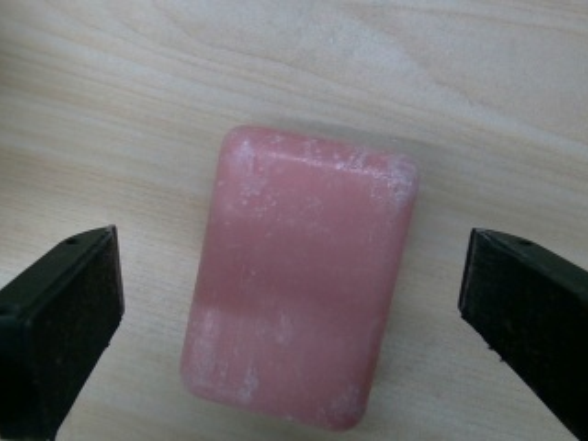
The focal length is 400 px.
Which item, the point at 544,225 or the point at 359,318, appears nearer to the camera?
the point at 359,318

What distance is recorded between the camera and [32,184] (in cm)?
13.5

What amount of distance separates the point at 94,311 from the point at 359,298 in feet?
0.207

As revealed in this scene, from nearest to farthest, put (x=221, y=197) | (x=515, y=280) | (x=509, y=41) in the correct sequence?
(x=515, y=280) → (x=221, y=197) → (x=509, y=41)

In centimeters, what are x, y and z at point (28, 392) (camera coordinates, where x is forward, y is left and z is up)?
(5.9, 4.2, -2.7)

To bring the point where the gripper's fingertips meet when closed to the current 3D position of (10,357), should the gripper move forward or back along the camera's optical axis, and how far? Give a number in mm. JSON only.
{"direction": "back", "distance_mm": 56}

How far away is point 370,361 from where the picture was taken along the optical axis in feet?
0.352

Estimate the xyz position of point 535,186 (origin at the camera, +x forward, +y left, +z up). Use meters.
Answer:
(0.131, -0.074, 0.011)

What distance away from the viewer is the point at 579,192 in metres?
0.131

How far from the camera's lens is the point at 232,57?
5.12 inches

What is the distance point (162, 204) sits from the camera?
0.440 feet

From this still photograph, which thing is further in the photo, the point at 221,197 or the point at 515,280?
the point at 221,197

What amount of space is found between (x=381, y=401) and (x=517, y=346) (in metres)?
0.067

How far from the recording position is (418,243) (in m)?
0.133

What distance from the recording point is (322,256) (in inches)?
4.09

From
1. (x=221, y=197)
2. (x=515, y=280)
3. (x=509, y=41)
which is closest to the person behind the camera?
(x=515, y=280)

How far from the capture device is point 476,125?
0.426 feet

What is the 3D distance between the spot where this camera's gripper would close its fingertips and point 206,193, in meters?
0.038

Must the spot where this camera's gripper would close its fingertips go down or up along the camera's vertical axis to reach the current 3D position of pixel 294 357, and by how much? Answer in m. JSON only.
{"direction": "down", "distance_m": 0.030}

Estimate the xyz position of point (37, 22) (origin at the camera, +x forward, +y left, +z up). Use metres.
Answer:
(0.131, 0.089, 0.069)

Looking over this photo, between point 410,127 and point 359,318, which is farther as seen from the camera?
point 410,127

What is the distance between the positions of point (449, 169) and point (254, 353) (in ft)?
0.270

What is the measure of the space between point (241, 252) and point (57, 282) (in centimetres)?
4.7

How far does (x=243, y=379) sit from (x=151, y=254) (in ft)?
0.183

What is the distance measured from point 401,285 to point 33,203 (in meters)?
0.131

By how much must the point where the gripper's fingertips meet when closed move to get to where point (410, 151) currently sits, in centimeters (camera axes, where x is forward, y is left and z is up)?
(1.8, -3.9, 2.8)

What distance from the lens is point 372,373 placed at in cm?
10.9
